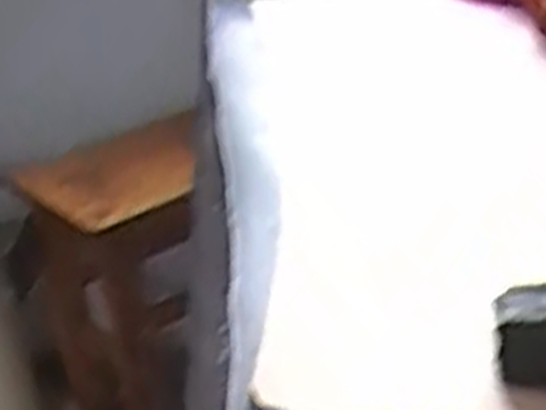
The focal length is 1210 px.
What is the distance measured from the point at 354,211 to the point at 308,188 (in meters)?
0.04

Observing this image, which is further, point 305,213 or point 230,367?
point 305,213

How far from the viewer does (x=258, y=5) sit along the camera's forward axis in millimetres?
1152

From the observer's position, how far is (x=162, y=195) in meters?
1.62

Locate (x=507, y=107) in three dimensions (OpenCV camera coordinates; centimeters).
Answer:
(16.8, -6.9, 87.3)

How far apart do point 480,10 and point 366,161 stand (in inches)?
15.51

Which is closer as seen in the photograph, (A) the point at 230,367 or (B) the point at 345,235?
(A) the point at 230,367

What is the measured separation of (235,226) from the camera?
0.74 metres

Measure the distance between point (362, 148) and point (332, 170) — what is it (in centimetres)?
3.5

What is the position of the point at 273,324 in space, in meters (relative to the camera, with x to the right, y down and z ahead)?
(0.000, 0.065, 0.652)

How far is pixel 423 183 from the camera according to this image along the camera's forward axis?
2.647ft

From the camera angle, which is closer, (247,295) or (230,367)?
(230,367)

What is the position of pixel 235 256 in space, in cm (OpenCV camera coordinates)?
(-2.2, 3.1, 71.6)

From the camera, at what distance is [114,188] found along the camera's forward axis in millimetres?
1607

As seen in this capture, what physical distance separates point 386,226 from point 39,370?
1173mm

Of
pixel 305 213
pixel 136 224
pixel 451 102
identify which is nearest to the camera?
pixel 305 213

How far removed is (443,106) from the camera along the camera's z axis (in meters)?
0.87

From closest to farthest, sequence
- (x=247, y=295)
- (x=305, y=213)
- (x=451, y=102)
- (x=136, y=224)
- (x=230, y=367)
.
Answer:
(x=230, y=367), (x=247, y=295), (x=305, y=213), (x=451, y=102), (x=136, y=224)

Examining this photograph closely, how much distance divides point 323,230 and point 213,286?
3.16 inches

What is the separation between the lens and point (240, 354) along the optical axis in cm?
61.3

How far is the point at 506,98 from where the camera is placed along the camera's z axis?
2.915 ft

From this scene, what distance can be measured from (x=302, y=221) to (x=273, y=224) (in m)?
0.02

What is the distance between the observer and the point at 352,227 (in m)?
0.76
